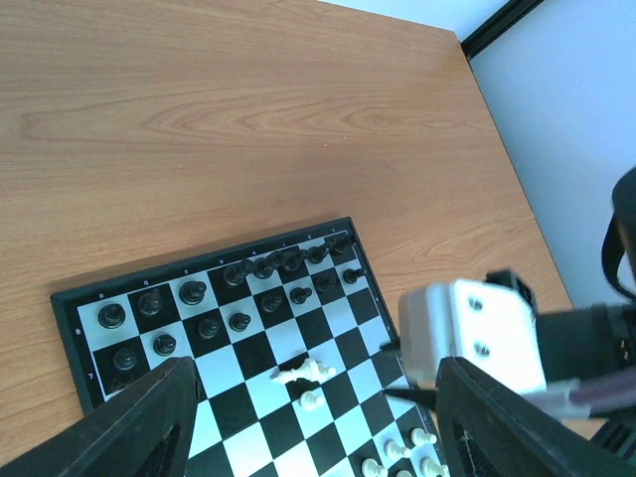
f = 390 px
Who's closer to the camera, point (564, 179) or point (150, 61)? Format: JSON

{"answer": "point (150, 61)"}

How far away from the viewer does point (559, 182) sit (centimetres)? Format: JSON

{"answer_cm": 68.8}

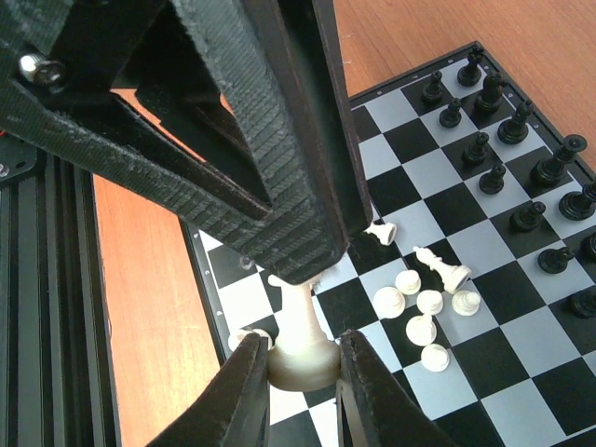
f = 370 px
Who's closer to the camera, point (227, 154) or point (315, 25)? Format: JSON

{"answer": "point (315, 25)"}

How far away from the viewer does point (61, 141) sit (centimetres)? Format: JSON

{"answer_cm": 7.2}

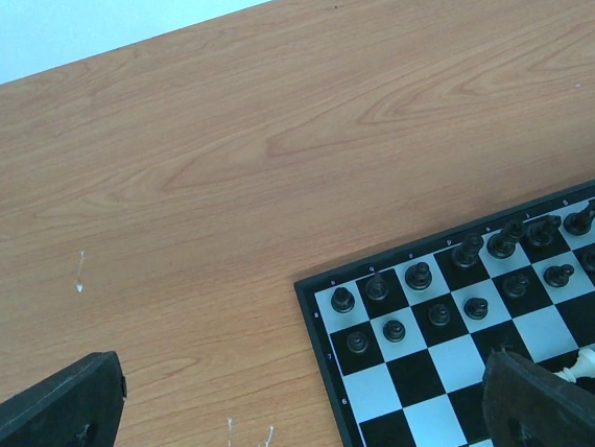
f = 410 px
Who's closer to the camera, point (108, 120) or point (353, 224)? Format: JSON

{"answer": "point (353, 224)"}

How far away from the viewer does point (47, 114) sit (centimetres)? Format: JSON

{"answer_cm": 45.7}

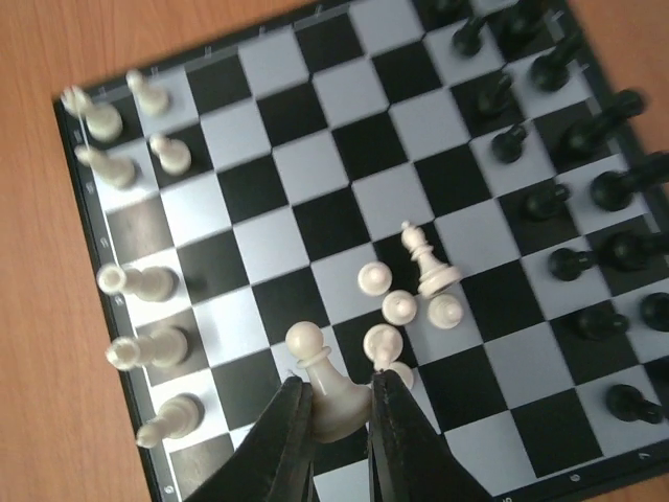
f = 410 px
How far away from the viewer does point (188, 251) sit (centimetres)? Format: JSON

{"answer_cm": 20.9}

